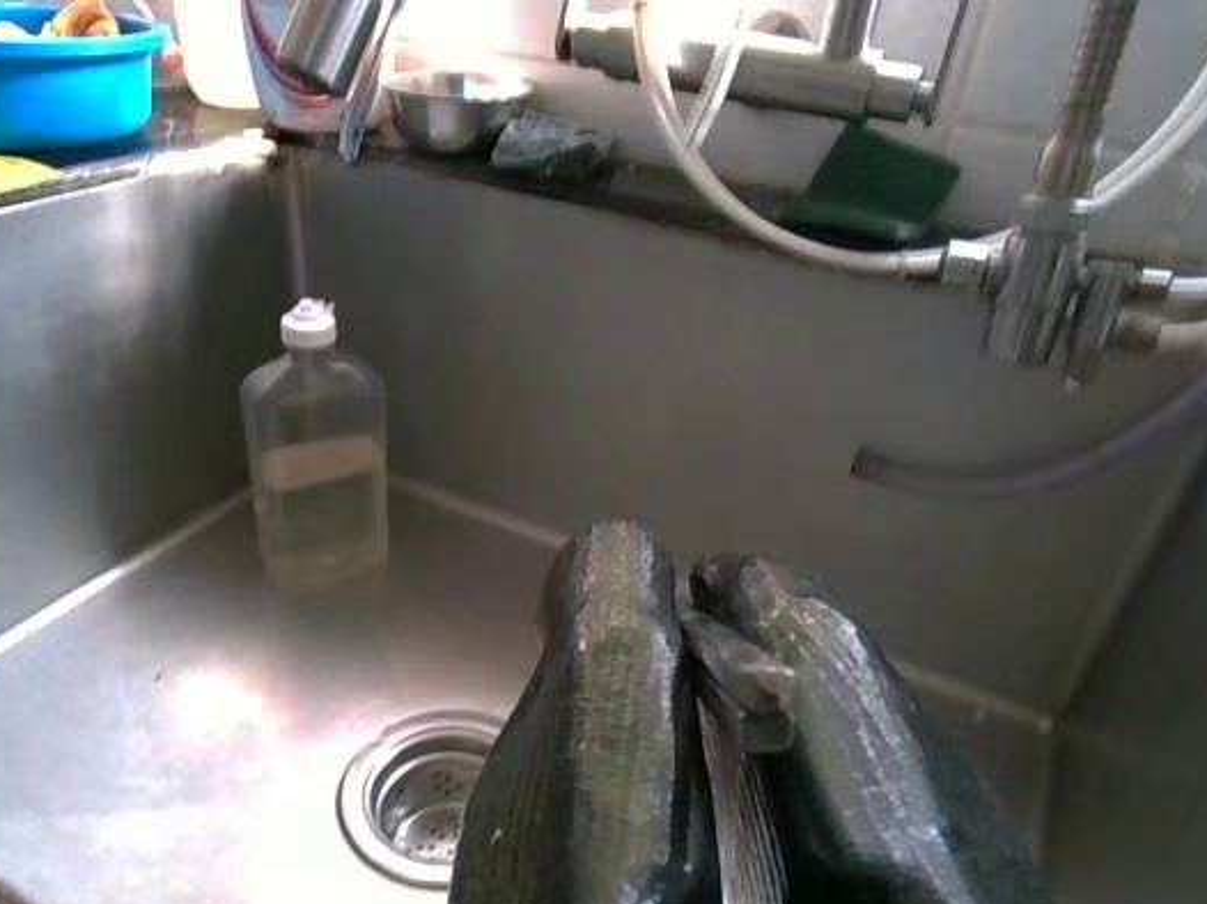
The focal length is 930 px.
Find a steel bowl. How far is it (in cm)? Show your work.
Pixel: (446, 113)
Endpoints: (393, 113), (515, 113)
Span in pixels = 515 - 393 = 122 px
True span ≈ 7.2 cm
Depth = focal length × true span / span in pixels = 930 × 7.2 / 122 = 54.9 cm
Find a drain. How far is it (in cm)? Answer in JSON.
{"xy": [405, 790], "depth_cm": 46.3}
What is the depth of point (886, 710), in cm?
6.5
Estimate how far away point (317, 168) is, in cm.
56.1
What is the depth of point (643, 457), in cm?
56.0
